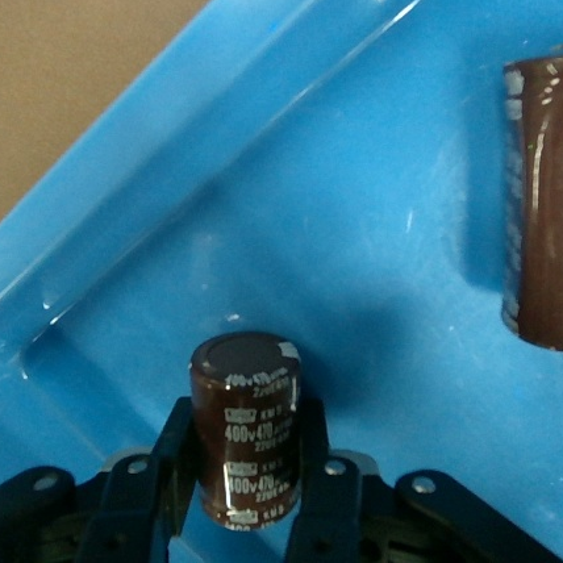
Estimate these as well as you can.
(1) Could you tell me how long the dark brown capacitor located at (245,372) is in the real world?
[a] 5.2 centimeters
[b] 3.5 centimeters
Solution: [a] 5.2 centimeters
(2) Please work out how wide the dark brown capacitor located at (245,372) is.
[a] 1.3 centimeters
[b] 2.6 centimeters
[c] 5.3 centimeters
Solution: [b] 2.6 centimeters
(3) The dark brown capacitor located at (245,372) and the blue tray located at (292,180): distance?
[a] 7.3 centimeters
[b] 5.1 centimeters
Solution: [b] 5.1 centimeters
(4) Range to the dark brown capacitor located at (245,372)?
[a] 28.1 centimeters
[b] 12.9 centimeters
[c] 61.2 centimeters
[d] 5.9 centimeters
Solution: [b] 12.9 centimeters
